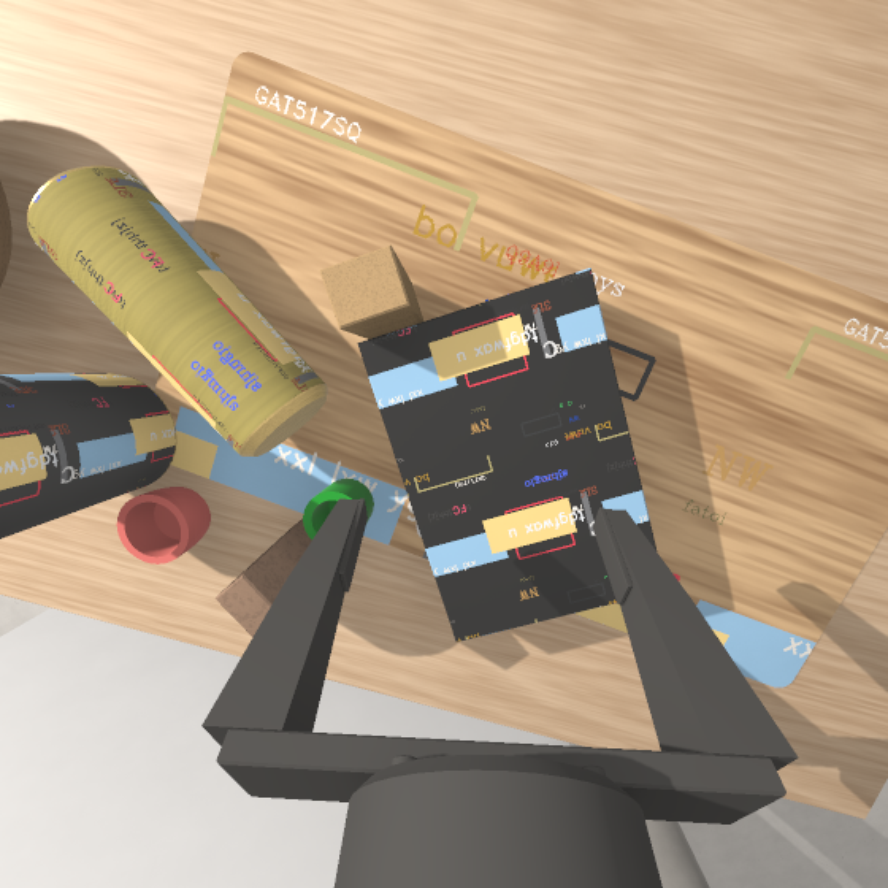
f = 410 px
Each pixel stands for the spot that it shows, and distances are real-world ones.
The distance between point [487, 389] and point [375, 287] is 0.06 m.
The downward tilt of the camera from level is 80 deg.
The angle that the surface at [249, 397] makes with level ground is 13 deg.
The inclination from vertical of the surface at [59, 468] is 0 deg.
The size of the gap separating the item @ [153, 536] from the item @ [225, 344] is 0.05 m.
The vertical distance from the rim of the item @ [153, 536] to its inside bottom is 0.02 m.
